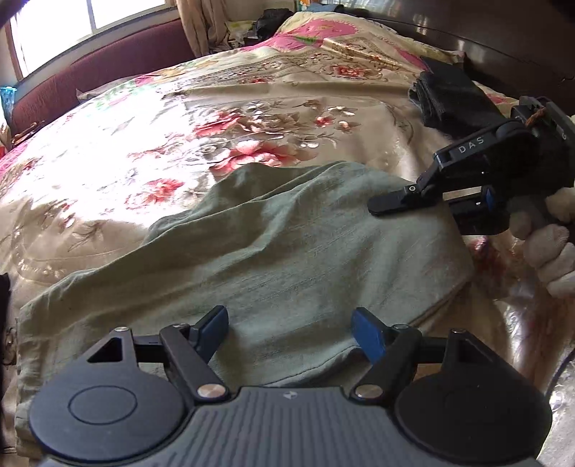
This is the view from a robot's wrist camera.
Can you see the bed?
yes

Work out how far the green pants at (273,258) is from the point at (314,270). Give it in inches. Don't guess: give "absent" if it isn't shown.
1.1

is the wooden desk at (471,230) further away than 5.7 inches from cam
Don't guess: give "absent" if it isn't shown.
absent

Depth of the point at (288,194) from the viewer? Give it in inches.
8.5

